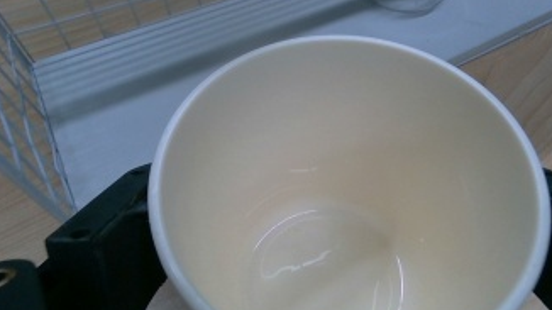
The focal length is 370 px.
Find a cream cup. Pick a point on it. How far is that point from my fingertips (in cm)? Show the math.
Where the fingertips would meet: at (329, 180), depth ≈ 11.4 cm
Cream cup: at (346, 199), depth ≈ 14.0 cm
Forward = object depth - fingertip depth = 14.0 - 11.4 = 2.6 cm
Right of the fingertips ≈ 0.9 cm
Down from the fingertips ≈ 0.9 cm
Straight-line distance = √(forward² + right² + down²) = √(2.6² + 0.9² + 0.9²) = 2.9 cm
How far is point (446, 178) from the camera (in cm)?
9.9
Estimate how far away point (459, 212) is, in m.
0.10
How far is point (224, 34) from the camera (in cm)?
27.3
